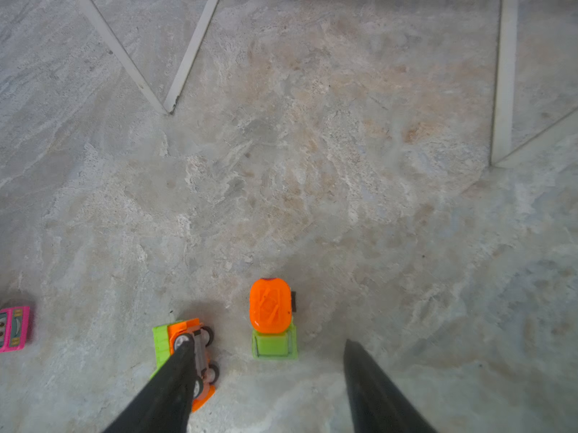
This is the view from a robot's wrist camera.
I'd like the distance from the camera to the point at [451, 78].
8.6 inches

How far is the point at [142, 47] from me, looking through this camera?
9.9 inches

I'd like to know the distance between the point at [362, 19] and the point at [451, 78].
3.9 inches

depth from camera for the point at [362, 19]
9.5 inches

